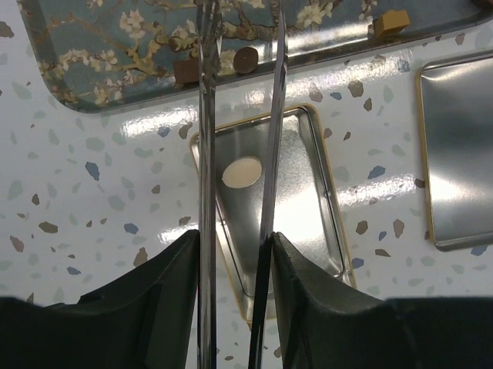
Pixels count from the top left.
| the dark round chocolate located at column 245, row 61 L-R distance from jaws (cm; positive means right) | +0.4 |
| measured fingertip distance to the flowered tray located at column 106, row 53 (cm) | 24.9 |
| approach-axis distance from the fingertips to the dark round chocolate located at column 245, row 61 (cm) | 18.9 |
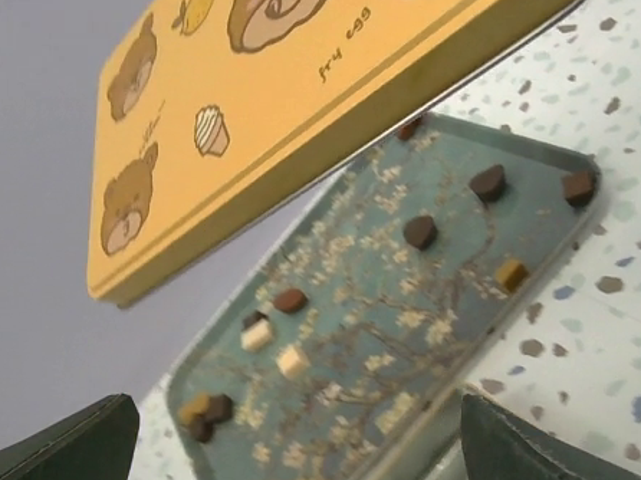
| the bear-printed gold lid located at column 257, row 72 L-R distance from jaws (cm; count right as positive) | -1.0 |
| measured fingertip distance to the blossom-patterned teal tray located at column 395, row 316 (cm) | 36.8 |
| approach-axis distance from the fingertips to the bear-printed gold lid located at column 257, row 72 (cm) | 6.7 |
